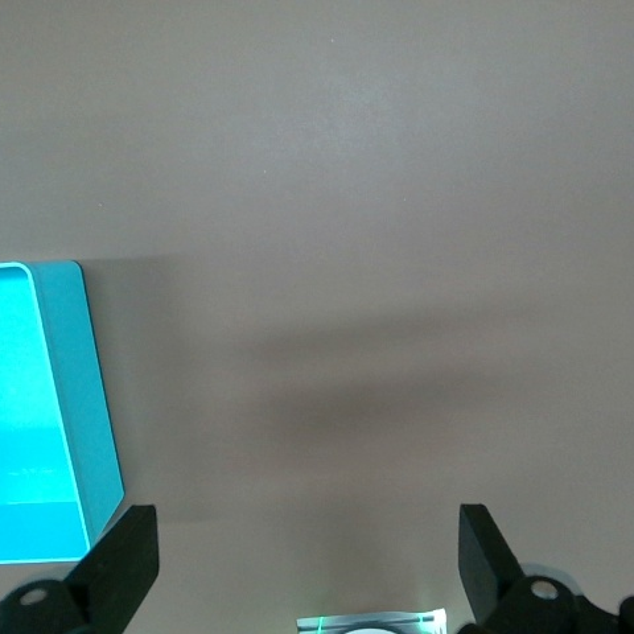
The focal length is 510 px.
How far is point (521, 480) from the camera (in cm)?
61.5
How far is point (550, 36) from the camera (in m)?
0.495
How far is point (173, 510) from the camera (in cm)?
64.1
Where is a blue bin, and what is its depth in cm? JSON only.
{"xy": [19, 485], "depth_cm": 63.5}
